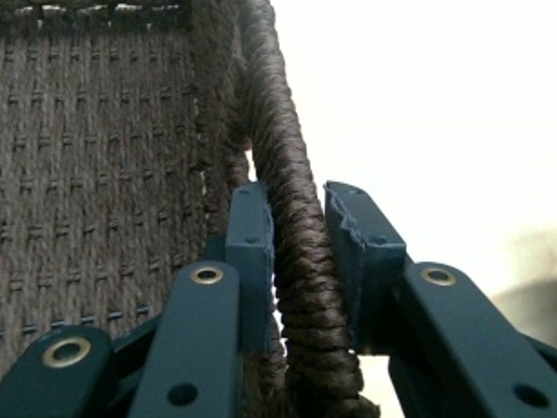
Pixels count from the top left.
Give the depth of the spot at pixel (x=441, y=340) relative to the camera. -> 6.0 centimeters
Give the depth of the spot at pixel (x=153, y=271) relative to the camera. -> 18.6 centimeters
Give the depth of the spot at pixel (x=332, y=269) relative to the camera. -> 8.8 centimeters
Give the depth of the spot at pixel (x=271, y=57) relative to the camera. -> 12.2 centimeters
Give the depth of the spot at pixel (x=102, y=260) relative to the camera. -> 18.4 centimeters
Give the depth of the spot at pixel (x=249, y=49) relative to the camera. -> 13.1 centimeters
